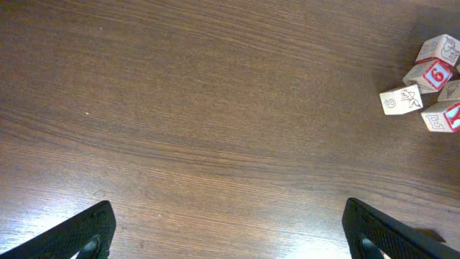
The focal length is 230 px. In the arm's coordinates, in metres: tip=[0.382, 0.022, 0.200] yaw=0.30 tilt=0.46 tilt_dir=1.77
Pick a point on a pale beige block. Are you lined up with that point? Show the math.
Pale beige block: pixel (446, 96)
Spot straight below the gripper: (221, 155)
Offset right in the picture ≈ 0.303 m
Offset up in the picture ≈ 0.083 m
Picture right, in the arm's axes = (cos(yaw), sin(yaw)) = (cos(0.30), sin(0.30)) = (0.955, 0.296)
Picture up, in the arm's axes = (-sin(yaw), cos(yaw)) = (-0.296, 0.955)
Move = offset right × picture right + offset up × picture up = 0.303 × (0.955, 0.296) + 0.083 × (-0.296, 0.955) = (0.265, 0.169) m
Target = tip + move = (0.382, 0.022) + (0.265, 0.169) = (0.647, 0.191) m
Distance to move = √(0.265² + 0.169²) = 0.314 m
Lined up (within 0.02 m)? 0.314 ≥ 0.02, so no
